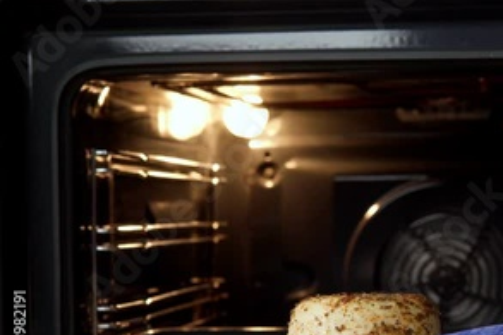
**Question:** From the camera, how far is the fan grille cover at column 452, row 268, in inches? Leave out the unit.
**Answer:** 56.6

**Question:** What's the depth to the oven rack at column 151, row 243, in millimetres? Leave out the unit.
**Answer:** 1281

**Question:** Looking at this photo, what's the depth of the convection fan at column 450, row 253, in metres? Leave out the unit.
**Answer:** 1.436

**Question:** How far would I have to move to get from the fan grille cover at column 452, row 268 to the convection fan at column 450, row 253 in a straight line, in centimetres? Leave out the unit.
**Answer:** 1.4

